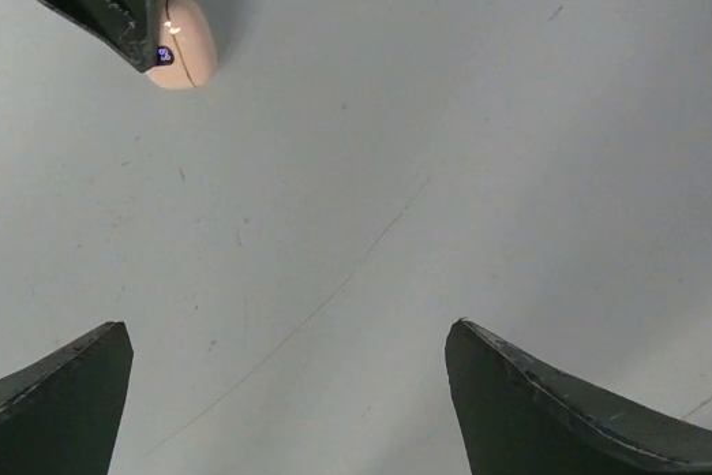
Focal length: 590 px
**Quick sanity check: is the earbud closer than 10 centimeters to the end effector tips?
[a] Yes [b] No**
b

